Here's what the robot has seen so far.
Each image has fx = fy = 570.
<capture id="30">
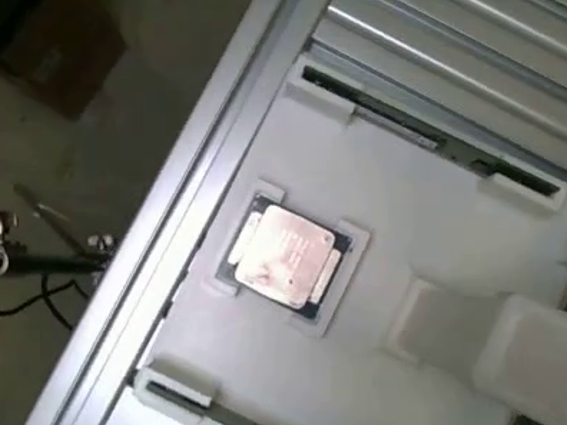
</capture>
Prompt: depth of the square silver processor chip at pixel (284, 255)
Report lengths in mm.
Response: 274mm

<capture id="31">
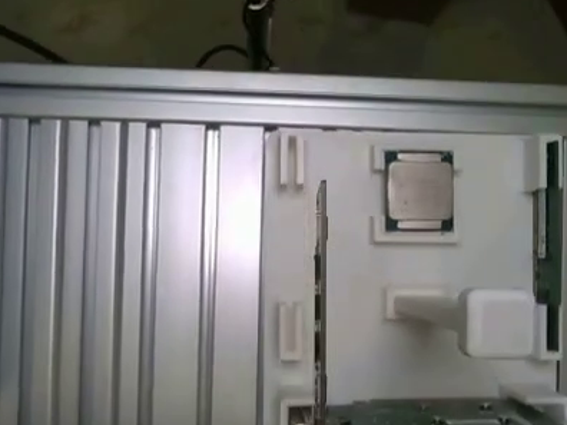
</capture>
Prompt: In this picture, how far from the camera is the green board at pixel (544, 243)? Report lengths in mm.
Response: 363mm

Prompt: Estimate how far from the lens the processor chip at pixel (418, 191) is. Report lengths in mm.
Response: 365mm

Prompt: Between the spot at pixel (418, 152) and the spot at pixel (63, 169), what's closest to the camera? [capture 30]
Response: the spot at pixel (418, 152)

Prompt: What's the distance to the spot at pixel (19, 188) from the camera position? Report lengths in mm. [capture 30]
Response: 1162mm

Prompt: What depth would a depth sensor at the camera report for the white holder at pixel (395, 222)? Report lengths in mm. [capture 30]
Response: 289mm

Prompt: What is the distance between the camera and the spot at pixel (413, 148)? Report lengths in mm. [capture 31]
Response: 374mm

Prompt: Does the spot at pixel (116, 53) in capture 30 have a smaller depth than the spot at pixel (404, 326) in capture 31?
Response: no

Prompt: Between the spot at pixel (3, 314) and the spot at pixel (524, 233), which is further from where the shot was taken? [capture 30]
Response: the spot at pixel (3, 314)

